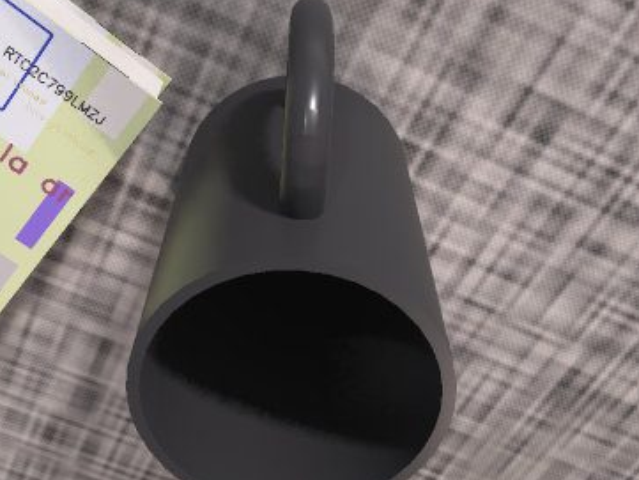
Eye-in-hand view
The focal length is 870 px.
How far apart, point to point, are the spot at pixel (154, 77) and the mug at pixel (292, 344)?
9.2 cm

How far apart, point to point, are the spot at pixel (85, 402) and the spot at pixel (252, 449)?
13.3 cm

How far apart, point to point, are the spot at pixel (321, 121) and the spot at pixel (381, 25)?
9.5 cm

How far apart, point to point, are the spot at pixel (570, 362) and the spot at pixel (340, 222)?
16.7 cm

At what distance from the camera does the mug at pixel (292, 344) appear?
26.8 cm

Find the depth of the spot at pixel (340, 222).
19.2 cm

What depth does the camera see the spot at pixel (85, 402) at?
33.4 cm

